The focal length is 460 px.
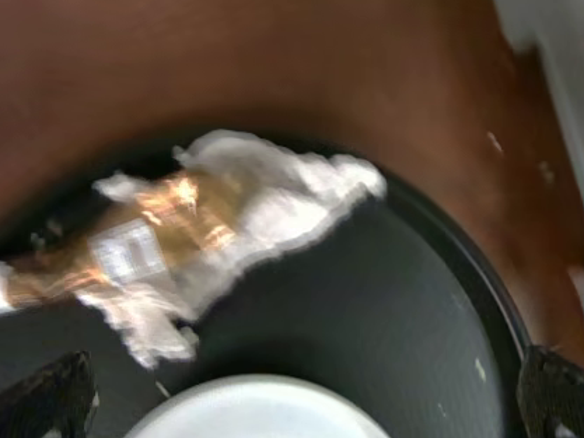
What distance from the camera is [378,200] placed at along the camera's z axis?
27.8cm

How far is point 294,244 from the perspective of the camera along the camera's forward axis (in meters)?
0.270

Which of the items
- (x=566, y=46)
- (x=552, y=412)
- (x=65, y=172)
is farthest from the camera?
(x=65, y=172)

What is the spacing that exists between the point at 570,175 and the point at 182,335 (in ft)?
0.850

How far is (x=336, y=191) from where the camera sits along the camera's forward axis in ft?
0.849

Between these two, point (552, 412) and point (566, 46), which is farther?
point (566, 46)

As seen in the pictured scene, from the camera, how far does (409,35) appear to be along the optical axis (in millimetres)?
294

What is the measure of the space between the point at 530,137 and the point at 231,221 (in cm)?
19.9

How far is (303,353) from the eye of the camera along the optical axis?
0.269 m

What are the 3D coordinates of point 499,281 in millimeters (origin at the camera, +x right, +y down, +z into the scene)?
(123, 37, 263)

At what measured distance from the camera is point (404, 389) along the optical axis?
266mm

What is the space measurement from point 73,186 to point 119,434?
144 mm

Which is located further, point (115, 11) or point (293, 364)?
point (115, 11)

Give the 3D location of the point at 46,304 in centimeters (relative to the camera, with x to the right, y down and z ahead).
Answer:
(-14.3, 5.0, 27.1)

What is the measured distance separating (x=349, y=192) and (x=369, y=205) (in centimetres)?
2.4

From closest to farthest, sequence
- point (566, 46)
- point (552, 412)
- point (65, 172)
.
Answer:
1. point (552, 412)
2. point (566, 46)
3. point (65, 172)

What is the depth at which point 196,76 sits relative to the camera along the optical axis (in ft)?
0.951

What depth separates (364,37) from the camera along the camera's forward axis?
29.3cm

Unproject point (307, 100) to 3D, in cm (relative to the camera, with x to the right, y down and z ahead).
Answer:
(1.0, -7.6, 28.8)

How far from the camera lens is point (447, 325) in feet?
0.885

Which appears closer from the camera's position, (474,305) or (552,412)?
(552,412)

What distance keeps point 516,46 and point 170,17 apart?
22.7 centimetres

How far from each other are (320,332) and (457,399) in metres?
0.090
